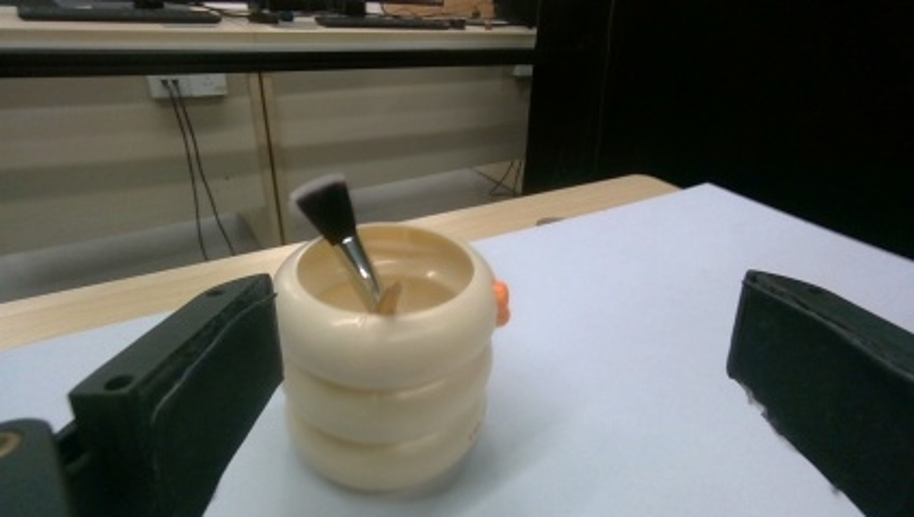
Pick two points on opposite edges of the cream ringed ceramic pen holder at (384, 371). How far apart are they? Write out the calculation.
True size ≈ 12.7 cm
Opposite edges: (386, 225), (386, 490)
Size in pixels = 490 - 225 = 265 px
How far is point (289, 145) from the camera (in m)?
1.423
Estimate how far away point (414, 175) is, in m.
1.763
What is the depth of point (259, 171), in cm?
139.1
